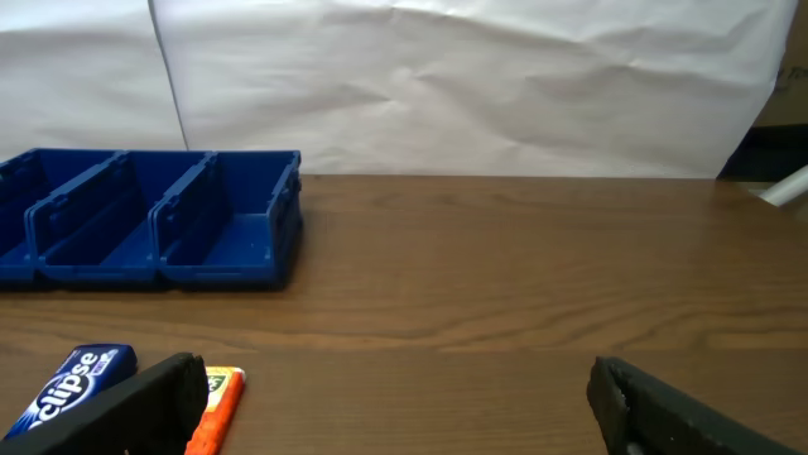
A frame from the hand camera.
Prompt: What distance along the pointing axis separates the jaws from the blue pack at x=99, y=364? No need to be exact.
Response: 12 cm.

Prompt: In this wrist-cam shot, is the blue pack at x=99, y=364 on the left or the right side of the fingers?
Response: Left.

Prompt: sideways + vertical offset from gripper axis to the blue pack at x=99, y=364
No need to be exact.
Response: Left 20 cm, down 13 cm.

